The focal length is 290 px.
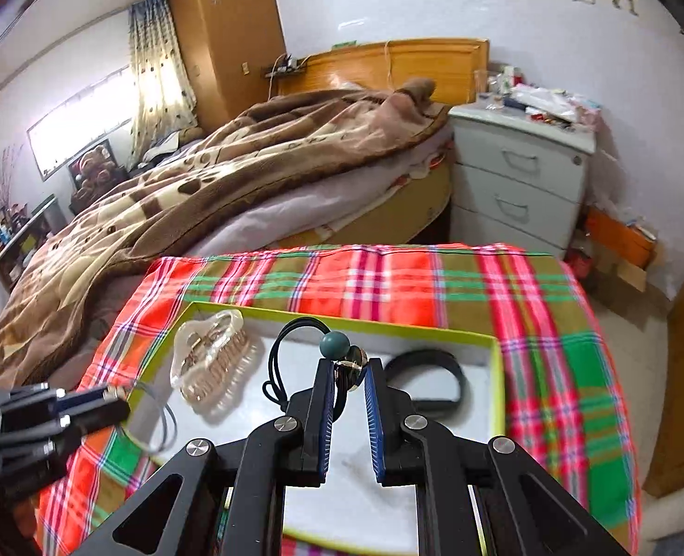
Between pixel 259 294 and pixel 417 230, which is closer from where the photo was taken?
pixel 259 294

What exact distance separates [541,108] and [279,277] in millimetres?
853

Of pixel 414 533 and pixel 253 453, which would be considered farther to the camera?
pixel 414 533

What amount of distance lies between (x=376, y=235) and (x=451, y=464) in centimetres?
67.2

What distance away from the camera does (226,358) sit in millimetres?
218

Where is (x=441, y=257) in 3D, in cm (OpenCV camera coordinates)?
(10.4, -2.2, 28.9)

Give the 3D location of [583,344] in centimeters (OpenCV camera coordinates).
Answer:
(21.7, 5.5, 18.3)

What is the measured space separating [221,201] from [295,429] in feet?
1.780

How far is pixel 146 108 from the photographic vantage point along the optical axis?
1634 millimetres

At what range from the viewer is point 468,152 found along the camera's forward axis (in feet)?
2.255

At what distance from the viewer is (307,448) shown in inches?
2.66

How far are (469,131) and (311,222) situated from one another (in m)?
0.493

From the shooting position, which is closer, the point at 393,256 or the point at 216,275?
the point at 393,256

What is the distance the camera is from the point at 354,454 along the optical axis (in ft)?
0.541

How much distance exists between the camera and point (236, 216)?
1.683 feet

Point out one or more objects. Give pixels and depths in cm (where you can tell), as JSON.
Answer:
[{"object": "box", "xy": [497, 383], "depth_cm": 15.7}, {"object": "black hair tie", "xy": [335, 351]}]

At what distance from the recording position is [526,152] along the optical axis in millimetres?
560

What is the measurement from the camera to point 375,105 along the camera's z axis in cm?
87.3
